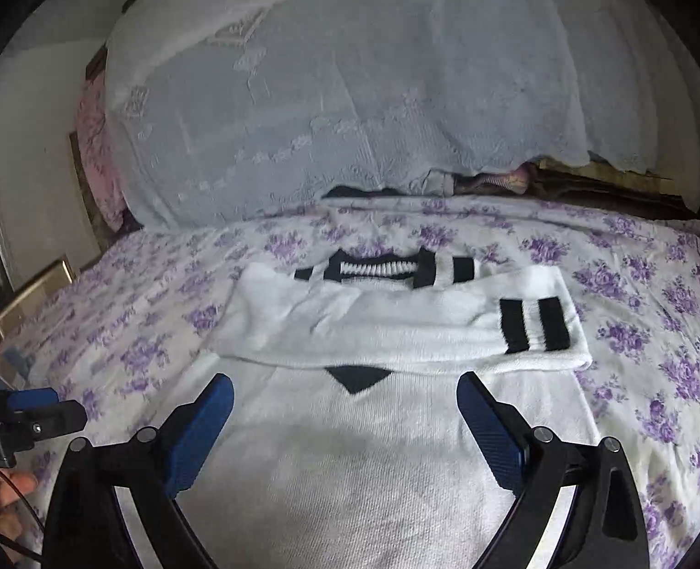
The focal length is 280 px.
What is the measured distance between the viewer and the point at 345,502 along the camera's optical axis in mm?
119

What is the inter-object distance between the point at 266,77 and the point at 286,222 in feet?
1.268

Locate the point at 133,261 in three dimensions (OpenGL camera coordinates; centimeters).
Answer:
(-65.8, 7.9, -67.4)

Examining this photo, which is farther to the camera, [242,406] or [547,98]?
[547,98]

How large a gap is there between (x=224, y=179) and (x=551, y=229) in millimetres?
760

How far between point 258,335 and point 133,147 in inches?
37.43

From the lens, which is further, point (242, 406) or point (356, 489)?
point (242, 406)

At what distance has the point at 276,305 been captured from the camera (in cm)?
30.2

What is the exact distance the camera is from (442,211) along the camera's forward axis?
16.30 inches

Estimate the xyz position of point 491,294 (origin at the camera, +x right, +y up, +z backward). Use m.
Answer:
(0.137, -0.008, -0.251)

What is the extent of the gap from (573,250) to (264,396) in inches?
15.06

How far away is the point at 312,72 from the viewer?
501 millimetres

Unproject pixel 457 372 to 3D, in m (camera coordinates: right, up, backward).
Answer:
(0.078, -0.063, -0.187)

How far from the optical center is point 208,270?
0.432m

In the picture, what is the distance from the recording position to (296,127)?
579 mm

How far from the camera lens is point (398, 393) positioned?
7.22 inches

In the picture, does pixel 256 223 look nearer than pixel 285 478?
No

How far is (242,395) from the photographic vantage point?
201mm

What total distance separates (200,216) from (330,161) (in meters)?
0.463

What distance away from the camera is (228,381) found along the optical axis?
10.2cm

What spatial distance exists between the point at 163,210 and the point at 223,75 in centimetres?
51.9

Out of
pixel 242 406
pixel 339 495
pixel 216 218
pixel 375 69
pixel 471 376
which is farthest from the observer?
pixel 216 218

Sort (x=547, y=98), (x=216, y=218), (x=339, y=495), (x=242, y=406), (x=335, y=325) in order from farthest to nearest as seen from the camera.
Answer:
(x=216, y=218)
(x=547, y=98)
(x=335, y=325)
(x=242, y=406)
(x=339, y=495)
